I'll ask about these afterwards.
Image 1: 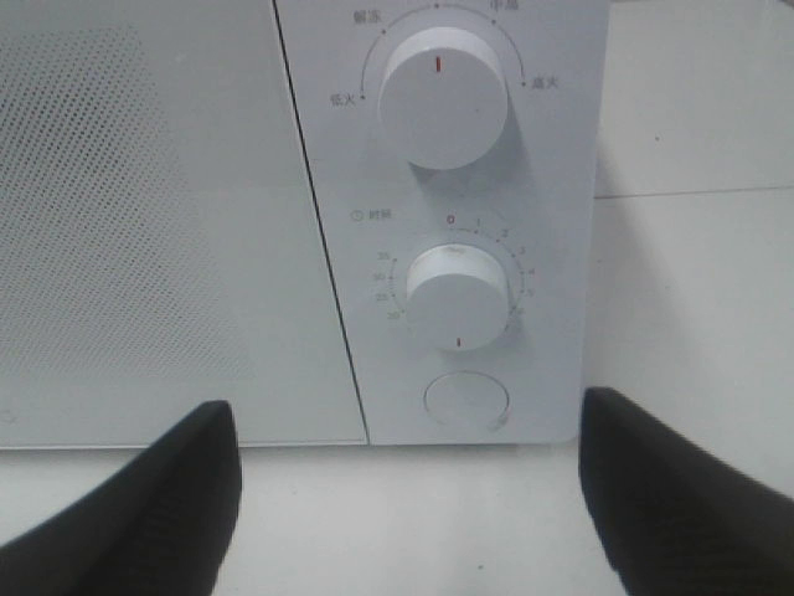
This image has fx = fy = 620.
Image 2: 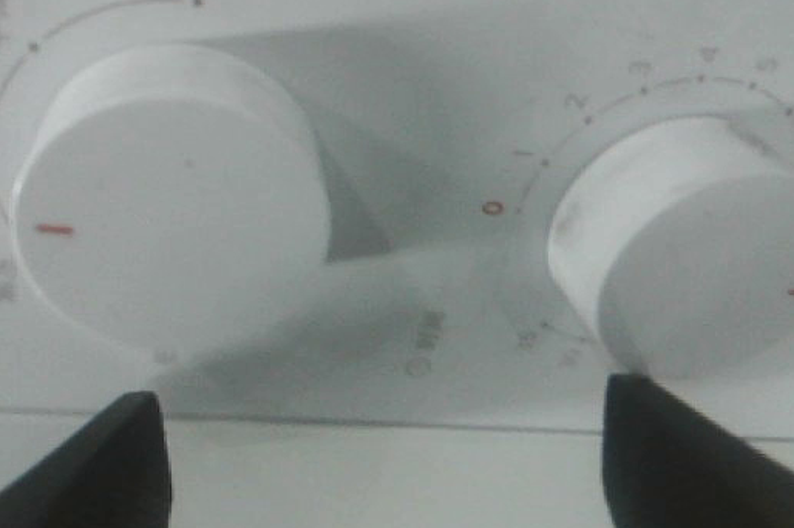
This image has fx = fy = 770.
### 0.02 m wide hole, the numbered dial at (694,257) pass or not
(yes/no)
No

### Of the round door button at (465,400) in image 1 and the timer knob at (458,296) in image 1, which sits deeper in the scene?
The round door button

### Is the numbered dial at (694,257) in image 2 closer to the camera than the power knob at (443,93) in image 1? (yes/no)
Yes

